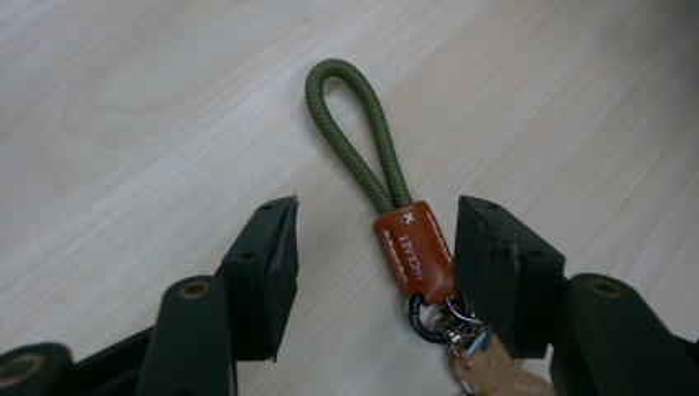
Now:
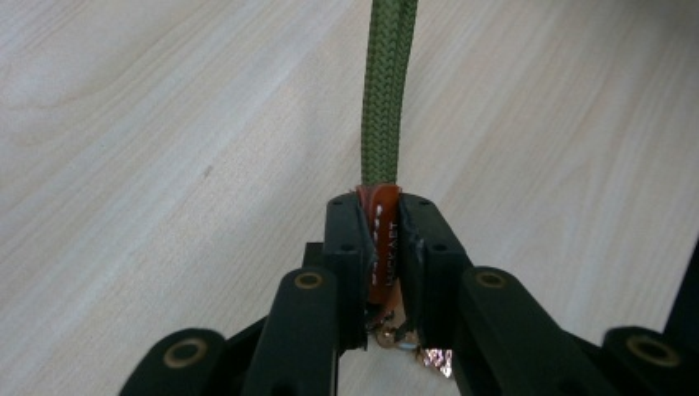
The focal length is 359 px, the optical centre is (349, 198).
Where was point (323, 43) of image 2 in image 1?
[398, 93]
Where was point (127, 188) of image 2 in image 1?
[195, 204]
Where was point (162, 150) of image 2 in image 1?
[232, 173]
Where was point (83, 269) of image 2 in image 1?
[145, 273]
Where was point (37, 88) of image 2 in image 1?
[126, 91]
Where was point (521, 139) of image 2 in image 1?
[560, 219]
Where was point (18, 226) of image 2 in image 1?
[93, 223]
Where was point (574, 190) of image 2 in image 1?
hidden
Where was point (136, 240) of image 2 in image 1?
[196, 254]
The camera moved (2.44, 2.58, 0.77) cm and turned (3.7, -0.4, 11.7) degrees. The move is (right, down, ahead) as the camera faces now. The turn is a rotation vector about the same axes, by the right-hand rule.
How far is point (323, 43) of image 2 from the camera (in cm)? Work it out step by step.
In image 1: (398, 93)
Lens distortion: small
Without the rotation = (398, 93) rotated by (-3.7, 0.4, -11.7) degrees = (380, 110)
Disparity in y = 110 − 43 = 67 px
Pixels from centre = 110 − 198 = -88 px
Depth = (focal length × move down − pixels from centre × move ahead) ÷ disparity = (359 × 2.58 − (-88) × 0.77) ÷ 67 = (926.22 − (-67.76)) ÷ 67 = 993.98 ÷ 67 = 14.8 cm
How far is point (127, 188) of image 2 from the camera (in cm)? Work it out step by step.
In image 1: (195, 204)
Lens distortion: small
Without the rotation = (195, 204) rotated by (-3.7, 0.4, -11.7) degrees = (204, 258)
Disparity in x = 204 − 127 = 77 px
Pixels from centre = 204 − 349 = -145 px
Depth = (focal length × move right − pixels from centre × move ahead) ÷ disparity = (359 × 2.44 − (-145) × 0.77) ÷ 77 = (875.96 − (-111.65)) ÷ 77 = 987.61 ÷ 77 = 12.8 cm
